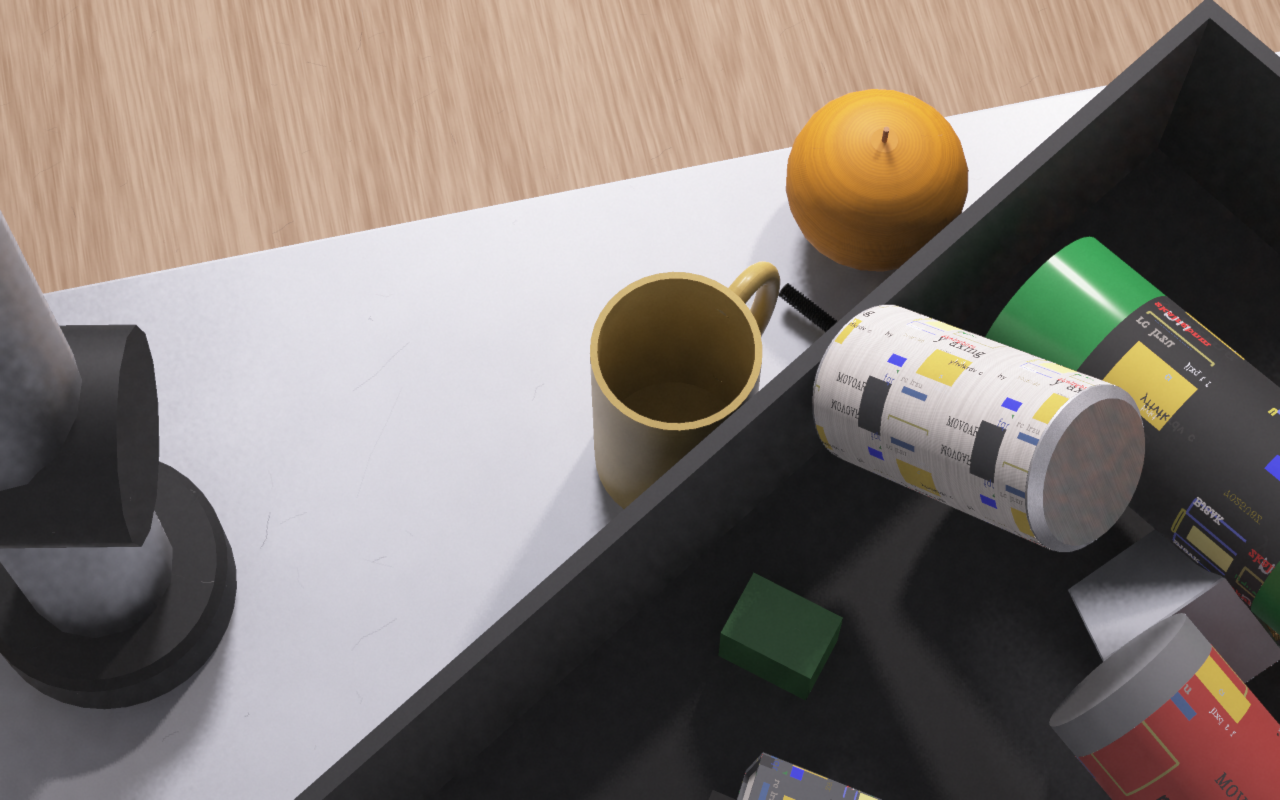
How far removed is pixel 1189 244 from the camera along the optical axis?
1159 mm

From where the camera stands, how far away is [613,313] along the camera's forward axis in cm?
103.2

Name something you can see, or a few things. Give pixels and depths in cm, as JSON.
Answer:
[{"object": "mug", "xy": [673, 369], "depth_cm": 111.8}]

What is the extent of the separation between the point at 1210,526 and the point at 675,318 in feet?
0.783

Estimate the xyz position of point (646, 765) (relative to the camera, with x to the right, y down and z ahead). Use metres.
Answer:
(0.003, 0.155, 1.066)

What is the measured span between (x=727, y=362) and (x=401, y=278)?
6.62 inches

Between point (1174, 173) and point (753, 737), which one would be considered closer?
point (753, 737)

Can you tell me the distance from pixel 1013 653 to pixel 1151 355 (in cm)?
15.6

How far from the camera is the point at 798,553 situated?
43.39 inches

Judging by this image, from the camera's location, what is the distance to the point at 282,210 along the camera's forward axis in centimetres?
192.8

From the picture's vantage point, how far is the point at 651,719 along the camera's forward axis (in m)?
1.074

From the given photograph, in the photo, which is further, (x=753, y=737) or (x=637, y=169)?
(x=637, y=169)

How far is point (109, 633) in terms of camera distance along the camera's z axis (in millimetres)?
1053

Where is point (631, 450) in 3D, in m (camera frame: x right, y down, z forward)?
(-0.004, 0.021, 1.040)

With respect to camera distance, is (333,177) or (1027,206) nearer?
(1027,206)

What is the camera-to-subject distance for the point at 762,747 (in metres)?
1.069

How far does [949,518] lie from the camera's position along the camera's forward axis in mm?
1108

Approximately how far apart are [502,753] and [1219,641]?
30.2 cm
